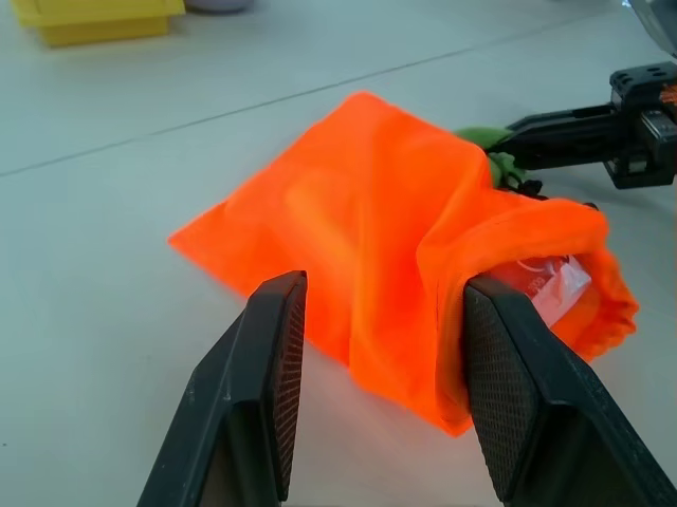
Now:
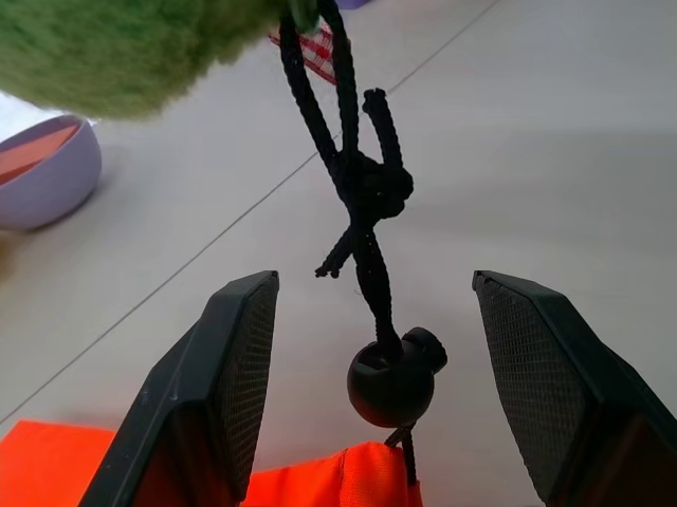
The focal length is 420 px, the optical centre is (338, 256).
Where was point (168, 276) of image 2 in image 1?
[344, 80]
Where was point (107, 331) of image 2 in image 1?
[300, 95]
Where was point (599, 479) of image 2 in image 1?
on the gripper
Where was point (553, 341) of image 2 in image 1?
on the gripper
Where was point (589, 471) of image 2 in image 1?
on the gripper
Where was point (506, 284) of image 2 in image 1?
on the gripper
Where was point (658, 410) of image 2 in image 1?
on the gripper
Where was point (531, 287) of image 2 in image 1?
on the gripper
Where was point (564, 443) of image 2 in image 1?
on the gripper
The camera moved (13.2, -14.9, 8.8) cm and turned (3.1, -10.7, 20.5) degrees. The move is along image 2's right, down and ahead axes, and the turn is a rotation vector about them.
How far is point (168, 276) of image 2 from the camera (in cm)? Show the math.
Same point in image 1: (344, 80)
Lens distortion: small
Without the rotation = (344, 80) rotated by (-3.1, 10.7, -20.5) degrees = (363, 100)
Parallax in x = 363 - 168 = 195 px
Pixels from centre = 363 - 338 = 25 px
Depth = (focal length · move right - pixels from centre · move ahead) / parallax = (420 · 13.2 - 25 · 8.8) / 195 = (5544 - 220) / 195 = 5324 / 195 = 27.3 cm
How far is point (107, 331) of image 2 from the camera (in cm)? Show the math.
Same point in image 1: (300, 95)
Lens distortion: small
Without the rotation = (300, 95) rotated by (-3.1, 10.7, -20.5) degrees = (328, 131)
Parallax in x = 328 - 107 = 221 px
Pixels from centre = 328 - 338 = -10 px
Depth = (focal length · move right - pixels from centre · move ahead) / parallax = (420 · 13.2 - (-10) · 8.8) / 221 = (5544 - (-88)) / 221 = 5632 / 221 = 25.5 cm
